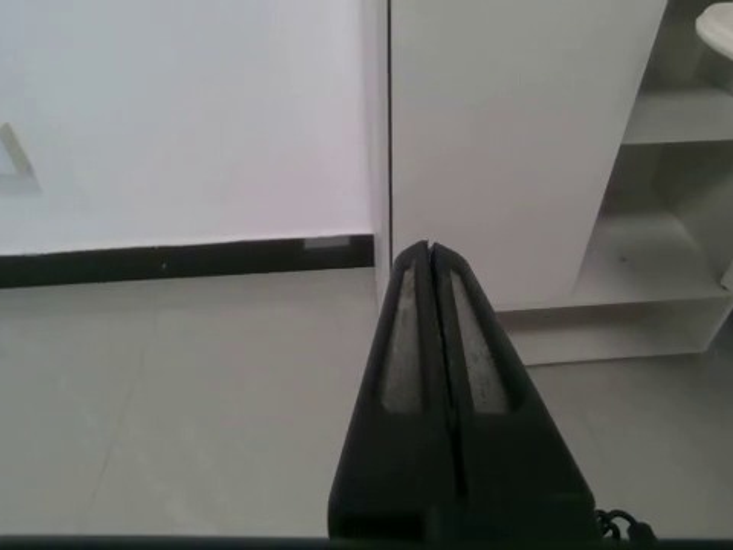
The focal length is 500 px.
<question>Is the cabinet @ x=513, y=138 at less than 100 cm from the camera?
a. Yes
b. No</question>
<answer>a</answer>
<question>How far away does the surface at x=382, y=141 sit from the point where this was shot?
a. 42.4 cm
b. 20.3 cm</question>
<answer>a</answer>
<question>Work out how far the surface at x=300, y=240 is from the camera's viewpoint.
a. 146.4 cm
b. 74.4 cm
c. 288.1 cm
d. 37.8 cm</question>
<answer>b</answer>
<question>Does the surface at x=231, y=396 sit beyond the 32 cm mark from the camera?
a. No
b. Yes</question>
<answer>b</answer>
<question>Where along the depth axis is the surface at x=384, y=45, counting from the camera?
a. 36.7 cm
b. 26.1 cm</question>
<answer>a</answer>
